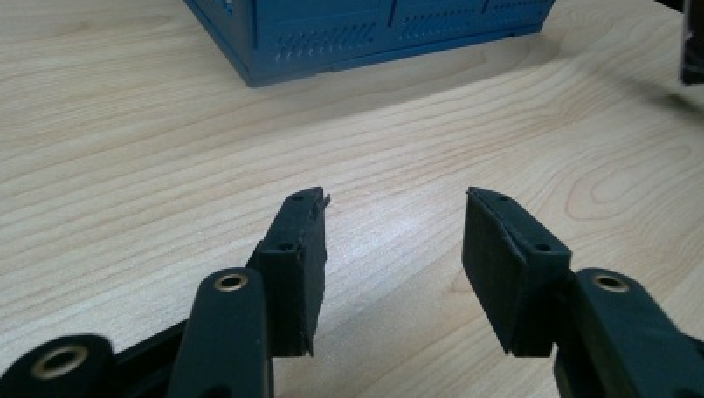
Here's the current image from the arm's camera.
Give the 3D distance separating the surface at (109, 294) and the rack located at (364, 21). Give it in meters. About 0.170 meters, straight-line.
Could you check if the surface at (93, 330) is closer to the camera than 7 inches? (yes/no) yes
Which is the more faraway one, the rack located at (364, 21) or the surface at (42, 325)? The rack located at (364, 21) is farther.
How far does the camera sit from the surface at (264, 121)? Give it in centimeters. 17.7 centimeters or so.
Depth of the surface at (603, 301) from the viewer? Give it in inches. The surface at (603, 301) sits about 2.4 inches away.
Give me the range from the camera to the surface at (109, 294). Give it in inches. Its depth is about 4.5 inches.
